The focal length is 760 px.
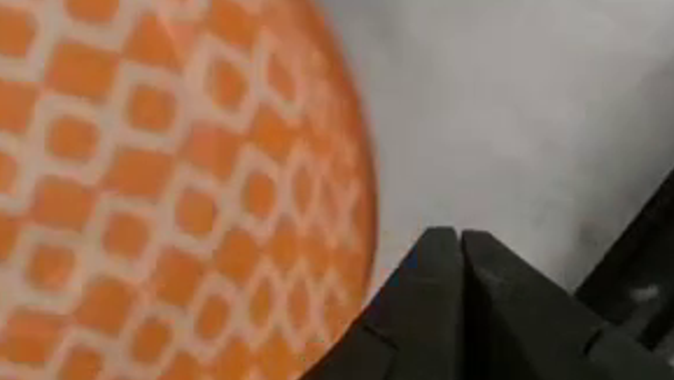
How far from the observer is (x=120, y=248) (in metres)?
0.164

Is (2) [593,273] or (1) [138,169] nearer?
(1) [138,169]

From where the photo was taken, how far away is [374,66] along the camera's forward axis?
6.34 inches

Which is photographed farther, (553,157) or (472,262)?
(553,157)

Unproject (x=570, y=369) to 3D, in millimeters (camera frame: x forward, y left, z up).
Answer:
(65, -20, -15)

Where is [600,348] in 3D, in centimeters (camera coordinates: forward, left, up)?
(6.8, -2.4, -1.4)

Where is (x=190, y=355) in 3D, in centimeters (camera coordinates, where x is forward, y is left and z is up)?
(16.2, 3.0, -3.4)

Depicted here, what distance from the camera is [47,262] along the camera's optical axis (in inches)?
6.42

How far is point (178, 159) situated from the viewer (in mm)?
157

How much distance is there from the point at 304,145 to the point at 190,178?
2.5cm

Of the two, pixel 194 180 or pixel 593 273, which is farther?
pixel 593 273

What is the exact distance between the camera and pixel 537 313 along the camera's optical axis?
0.076 m

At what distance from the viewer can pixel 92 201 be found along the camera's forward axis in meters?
0.160

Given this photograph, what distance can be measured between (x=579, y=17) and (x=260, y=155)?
0.075 metres

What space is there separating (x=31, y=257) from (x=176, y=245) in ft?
0.096

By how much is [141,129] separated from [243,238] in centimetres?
3.1

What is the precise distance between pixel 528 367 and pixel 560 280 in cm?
13.3

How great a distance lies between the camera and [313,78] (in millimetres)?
149

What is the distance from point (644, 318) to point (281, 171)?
94 millimetres

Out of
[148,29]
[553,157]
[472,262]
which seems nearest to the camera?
[472,262]

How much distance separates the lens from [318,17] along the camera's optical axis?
15.2 cm

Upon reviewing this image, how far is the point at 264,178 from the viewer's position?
0.156 metres

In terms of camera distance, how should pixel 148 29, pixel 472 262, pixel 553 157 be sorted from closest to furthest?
pixel 472 262 → pixel 148 29 → pixel 553 157
